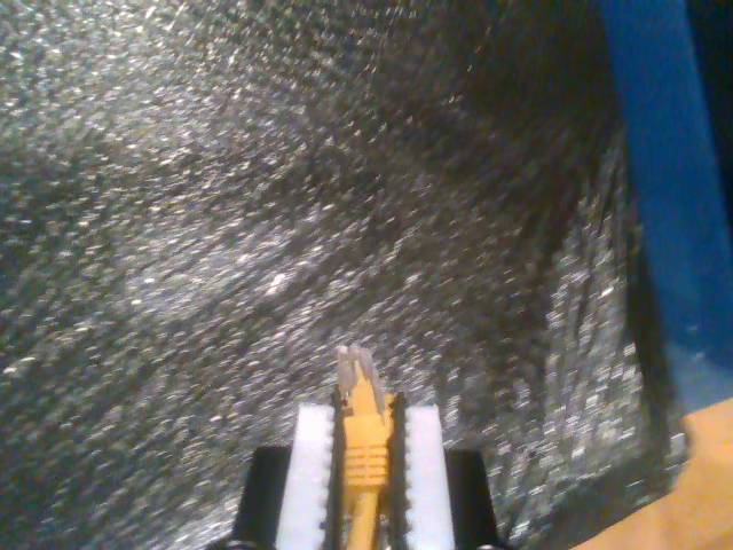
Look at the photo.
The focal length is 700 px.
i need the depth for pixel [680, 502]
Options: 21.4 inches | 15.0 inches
15.0 inches
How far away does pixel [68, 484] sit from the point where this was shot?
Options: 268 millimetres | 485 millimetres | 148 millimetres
268 millimetres
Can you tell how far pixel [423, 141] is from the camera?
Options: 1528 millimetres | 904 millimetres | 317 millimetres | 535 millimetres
317 millimetres
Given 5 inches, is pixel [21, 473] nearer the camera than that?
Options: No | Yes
No
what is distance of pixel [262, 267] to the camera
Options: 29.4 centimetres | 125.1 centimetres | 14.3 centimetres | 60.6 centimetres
29.4 centimetres
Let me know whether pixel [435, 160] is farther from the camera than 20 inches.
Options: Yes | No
No
